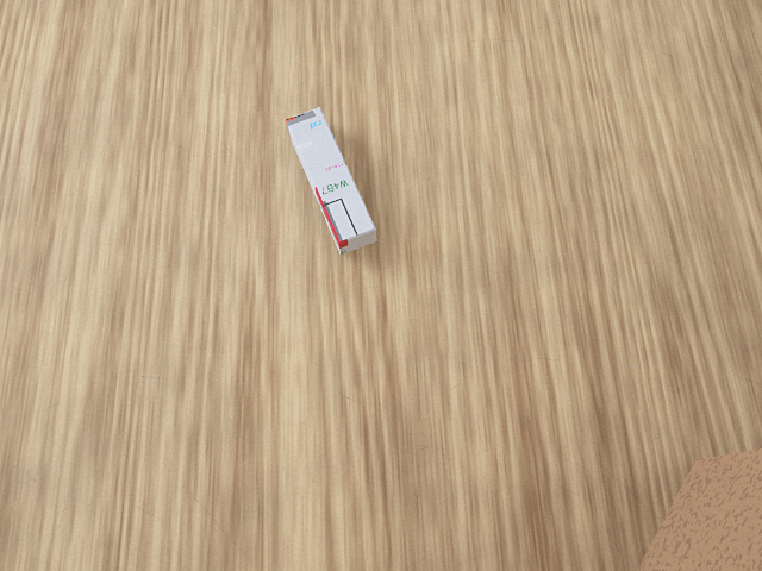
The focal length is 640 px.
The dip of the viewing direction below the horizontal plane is 70 degrees.
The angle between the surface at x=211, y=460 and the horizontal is 0 degrees.
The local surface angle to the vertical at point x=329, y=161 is 90 degrees.
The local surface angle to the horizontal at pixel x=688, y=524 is 90 degrees.
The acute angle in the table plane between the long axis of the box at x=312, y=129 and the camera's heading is 23 degrees.
